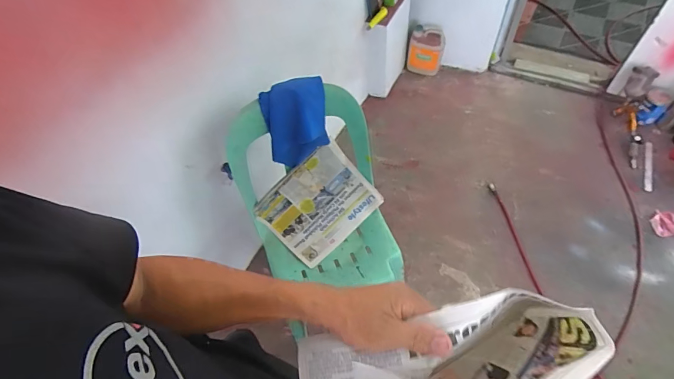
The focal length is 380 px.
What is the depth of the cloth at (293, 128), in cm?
105.9
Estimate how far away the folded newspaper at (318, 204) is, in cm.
118.3
